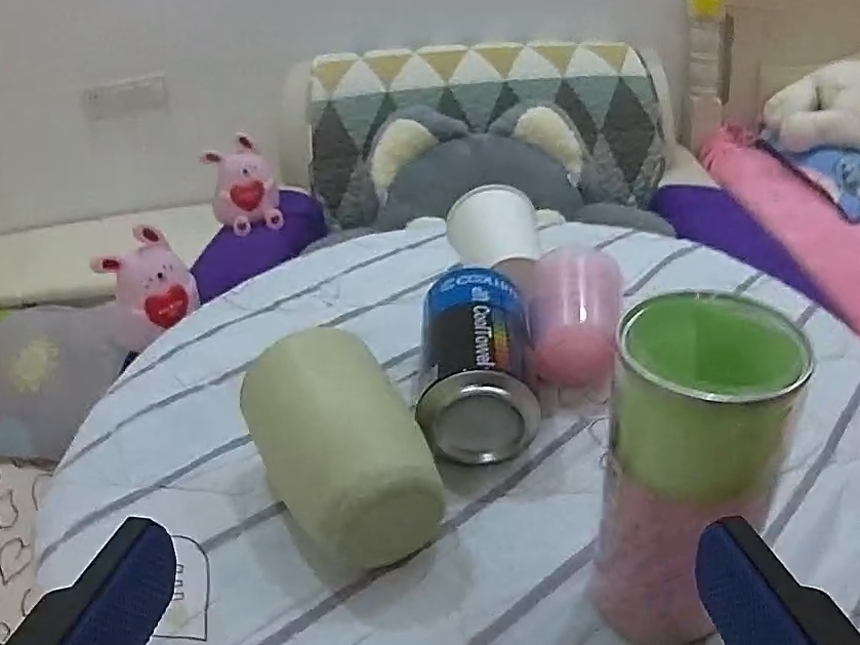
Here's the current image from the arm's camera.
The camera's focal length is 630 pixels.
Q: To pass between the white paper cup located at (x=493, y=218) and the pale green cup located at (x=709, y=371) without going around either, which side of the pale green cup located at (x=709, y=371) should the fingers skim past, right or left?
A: left
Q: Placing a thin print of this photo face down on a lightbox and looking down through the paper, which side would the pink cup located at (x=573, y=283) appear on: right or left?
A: left
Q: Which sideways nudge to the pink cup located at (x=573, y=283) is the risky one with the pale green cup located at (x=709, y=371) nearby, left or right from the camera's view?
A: right
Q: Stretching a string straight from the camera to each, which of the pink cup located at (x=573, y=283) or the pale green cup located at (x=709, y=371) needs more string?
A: the pink cup
